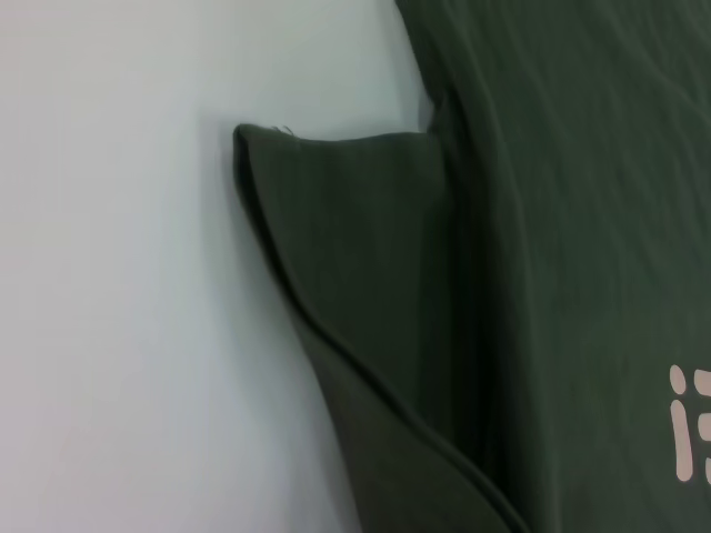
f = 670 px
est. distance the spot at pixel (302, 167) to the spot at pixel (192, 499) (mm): 98
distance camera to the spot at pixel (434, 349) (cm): 22
